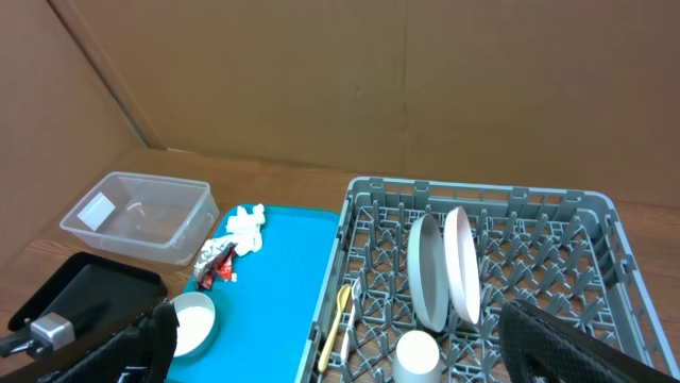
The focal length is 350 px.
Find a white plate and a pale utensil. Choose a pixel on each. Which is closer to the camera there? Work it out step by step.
White plate: at (459, 277), depth ≈ 47.8 cm
Pale utensil: at (343, 293), depth ≈ 63.6 cm
Depths: 47.8 < 63.6
Closer to the camera: white plate
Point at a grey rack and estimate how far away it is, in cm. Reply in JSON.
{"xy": [554, 248], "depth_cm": 64.9}
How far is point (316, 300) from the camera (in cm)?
67.4
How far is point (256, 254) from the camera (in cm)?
76.7
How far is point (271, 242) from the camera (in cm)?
78.4
